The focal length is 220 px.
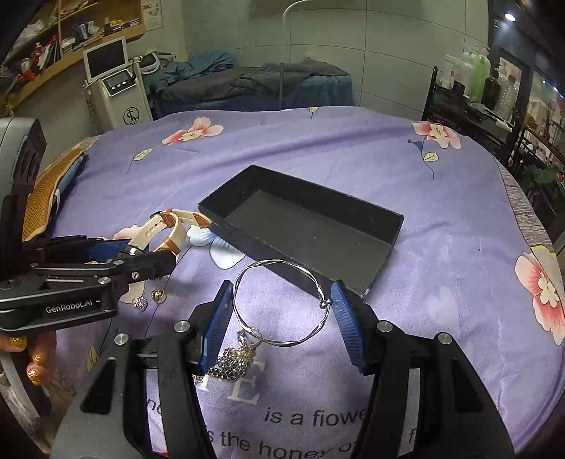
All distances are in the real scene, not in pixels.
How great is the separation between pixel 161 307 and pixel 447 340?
0.231 metres

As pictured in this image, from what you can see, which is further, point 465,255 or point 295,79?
point 295,79

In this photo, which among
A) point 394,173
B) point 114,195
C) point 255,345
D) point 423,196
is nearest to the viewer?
point 255,345

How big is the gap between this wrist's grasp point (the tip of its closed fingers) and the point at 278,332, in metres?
0.061

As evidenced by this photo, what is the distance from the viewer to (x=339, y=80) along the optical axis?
0.908 metres

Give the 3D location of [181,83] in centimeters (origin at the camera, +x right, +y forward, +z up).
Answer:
(-78.8, 129.0, 113.3)

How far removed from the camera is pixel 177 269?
0.221 m

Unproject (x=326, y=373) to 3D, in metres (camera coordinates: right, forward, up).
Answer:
(0.034, 0.133, -0.109)

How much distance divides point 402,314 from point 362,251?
77 millimetres

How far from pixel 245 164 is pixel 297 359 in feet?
0.970

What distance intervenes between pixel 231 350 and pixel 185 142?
415 millimetres

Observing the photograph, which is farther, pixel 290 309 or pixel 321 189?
pixel 321 189

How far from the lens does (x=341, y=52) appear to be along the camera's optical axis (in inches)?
40.50

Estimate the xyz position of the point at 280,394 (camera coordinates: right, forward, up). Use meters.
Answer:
(-0.001, 0.126, -0.122)

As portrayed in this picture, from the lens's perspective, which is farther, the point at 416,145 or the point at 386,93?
the point at 386,93

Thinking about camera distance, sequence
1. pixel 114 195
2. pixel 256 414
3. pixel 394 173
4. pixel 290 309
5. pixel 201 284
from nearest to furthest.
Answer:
pixel 256 414 → pixel 290 309 → pixel 201 284 → pixel 394 173 → pixel 114 195

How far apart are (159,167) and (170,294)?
0.273m

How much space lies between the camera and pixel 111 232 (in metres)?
0.273

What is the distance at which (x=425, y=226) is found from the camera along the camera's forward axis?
21.2 cm

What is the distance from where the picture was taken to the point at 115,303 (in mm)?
78

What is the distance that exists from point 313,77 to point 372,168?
771 millimetres

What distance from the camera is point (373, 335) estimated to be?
0.216 ft

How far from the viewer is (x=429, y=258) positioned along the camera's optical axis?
18.6 centimetres

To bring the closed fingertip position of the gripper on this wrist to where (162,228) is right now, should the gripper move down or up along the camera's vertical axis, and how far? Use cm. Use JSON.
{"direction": "up", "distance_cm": 3.6}

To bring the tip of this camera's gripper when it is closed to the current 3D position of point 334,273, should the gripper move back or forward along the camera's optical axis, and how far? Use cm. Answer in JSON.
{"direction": "forward", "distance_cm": 6.7}

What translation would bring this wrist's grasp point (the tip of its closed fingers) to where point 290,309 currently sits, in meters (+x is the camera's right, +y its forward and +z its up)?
(0.007, 0.049, -0.033)

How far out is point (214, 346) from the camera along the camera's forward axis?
0.071 m
